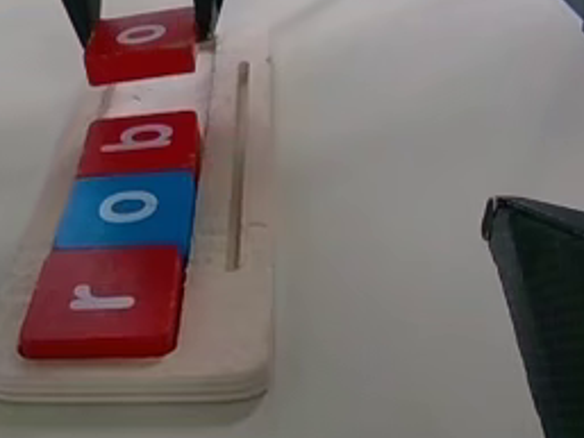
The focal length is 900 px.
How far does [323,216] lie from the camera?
0.245m

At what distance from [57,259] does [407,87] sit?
139mm

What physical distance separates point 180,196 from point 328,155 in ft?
0.184

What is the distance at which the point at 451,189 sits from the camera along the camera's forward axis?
0.825 feet

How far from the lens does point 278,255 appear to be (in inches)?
9.15

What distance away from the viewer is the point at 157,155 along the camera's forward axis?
0.251 metres

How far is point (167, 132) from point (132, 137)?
0.034 ft

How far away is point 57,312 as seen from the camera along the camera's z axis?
0.648 ft

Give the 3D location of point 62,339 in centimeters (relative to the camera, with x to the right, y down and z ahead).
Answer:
(-5.0, 2.6, 19.1)

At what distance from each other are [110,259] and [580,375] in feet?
0.459

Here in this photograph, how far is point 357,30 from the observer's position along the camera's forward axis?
34.2 cm

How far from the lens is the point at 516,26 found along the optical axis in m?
0.333

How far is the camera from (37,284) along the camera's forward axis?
0.675 ft

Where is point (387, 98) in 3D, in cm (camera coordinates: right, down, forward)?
(2.9, -3.9, 29.5)

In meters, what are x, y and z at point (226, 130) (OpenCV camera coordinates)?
(-0.021, -0.027, 0.275)

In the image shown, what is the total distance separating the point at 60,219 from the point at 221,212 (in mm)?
42

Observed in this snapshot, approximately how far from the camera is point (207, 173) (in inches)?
9.99
